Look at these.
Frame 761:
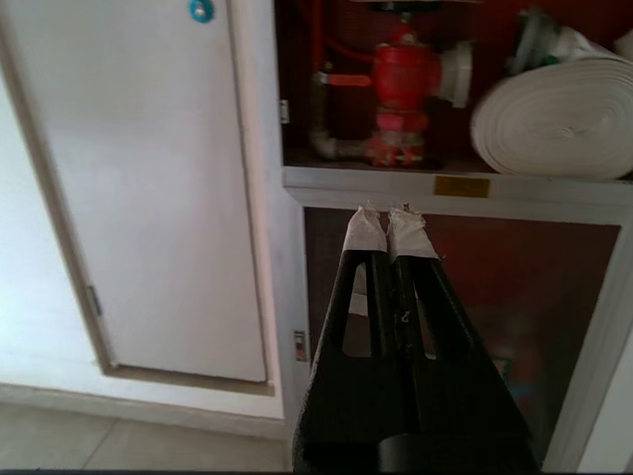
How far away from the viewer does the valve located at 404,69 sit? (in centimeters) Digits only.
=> 70
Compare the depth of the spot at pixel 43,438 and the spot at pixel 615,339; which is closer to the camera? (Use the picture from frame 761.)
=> spot at pixel 615,339
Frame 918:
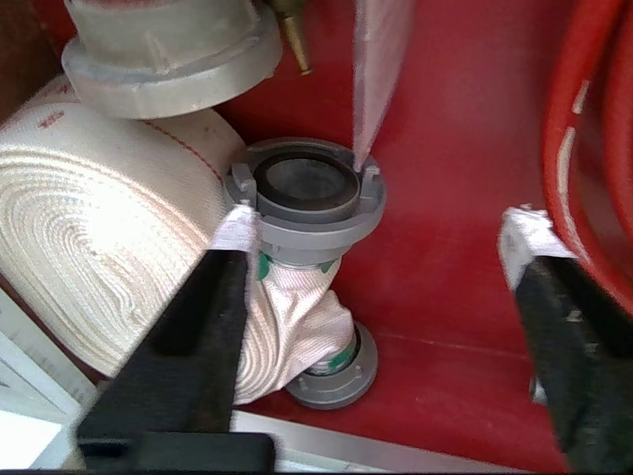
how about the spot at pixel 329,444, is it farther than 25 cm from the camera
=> Yes.
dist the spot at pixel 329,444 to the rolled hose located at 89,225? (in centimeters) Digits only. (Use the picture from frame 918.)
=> 26
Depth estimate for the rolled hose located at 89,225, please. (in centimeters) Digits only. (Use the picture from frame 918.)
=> 27
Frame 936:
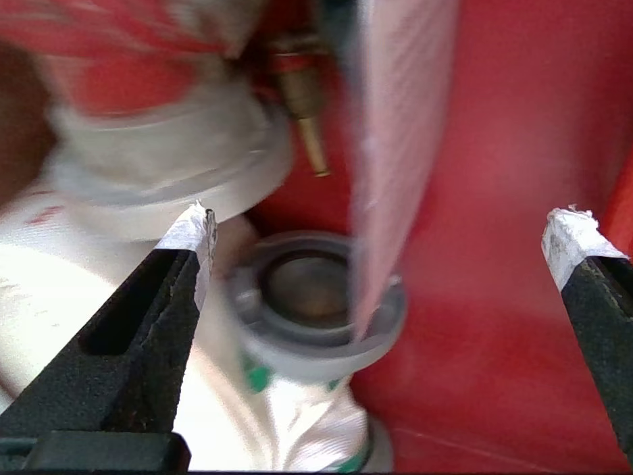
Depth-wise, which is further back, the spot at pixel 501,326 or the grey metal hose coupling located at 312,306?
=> spot at pixel 501,326
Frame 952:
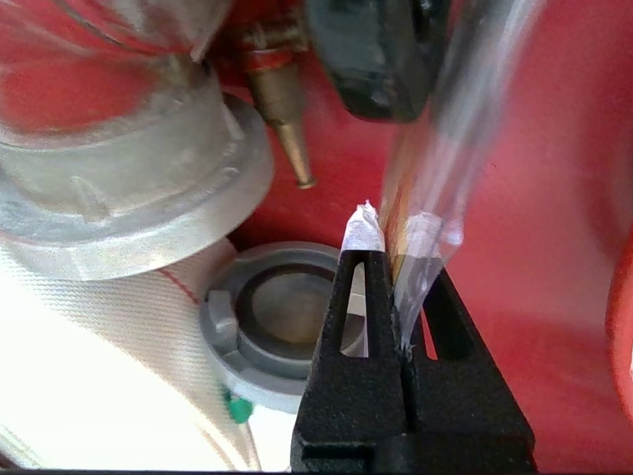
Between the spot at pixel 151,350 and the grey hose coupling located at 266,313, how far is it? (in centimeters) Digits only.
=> 6
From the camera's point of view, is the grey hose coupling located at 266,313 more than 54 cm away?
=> No.
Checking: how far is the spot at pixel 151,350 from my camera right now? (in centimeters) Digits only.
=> 21
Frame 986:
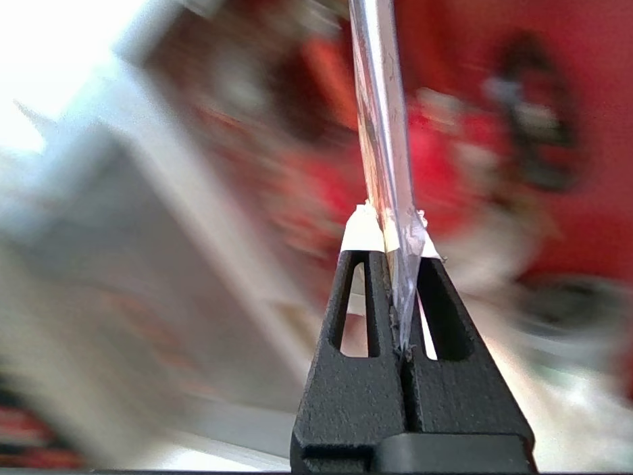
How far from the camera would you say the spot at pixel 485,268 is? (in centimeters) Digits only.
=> 35
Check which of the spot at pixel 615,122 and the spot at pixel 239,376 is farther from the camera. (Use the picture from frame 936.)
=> spot at pixel 239,376
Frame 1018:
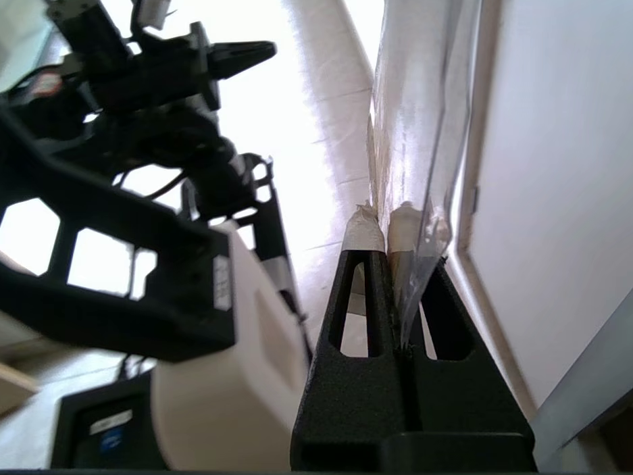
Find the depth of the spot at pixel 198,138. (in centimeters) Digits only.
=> 54
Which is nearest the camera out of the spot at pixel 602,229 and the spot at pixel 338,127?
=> spot at pixel 602,229
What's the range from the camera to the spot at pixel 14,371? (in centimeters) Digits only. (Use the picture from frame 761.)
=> 155
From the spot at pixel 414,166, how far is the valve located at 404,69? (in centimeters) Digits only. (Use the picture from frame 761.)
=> 16
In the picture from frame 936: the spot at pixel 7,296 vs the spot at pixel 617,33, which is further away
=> spot at pixel 7,296
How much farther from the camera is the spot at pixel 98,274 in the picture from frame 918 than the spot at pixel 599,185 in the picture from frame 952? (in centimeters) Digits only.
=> 11
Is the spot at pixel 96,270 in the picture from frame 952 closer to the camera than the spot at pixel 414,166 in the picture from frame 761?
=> Yes.
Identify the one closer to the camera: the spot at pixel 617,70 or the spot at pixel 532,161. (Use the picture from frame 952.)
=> spot at pixel 617,70
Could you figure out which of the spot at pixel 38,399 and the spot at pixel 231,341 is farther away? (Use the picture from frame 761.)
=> spot at pixel 38,399
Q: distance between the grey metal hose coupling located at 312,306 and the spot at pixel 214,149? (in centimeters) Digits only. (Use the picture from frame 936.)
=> 11
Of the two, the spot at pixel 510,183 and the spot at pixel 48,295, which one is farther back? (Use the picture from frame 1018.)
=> spot at pixel 510,183
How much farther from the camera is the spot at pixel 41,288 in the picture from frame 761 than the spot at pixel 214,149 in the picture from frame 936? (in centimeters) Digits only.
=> 115
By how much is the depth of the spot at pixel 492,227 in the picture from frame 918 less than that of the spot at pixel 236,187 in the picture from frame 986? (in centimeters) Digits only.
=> 8
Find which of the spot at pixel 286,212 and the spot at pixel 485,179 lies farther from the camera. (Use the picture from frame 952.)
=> spot at pixel 286,212
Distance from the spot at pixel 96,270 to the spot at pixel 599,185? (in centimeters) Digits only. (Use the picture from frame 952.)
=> 21
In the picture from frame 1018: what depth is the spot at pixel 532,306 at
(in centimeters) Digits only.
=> 91
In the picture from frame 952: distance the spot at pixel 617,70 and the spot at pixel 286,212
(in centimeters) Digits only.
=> 19
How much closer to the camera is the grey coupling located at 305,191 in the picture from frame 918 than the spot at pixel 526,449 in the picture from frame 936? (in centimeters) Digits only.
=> 10
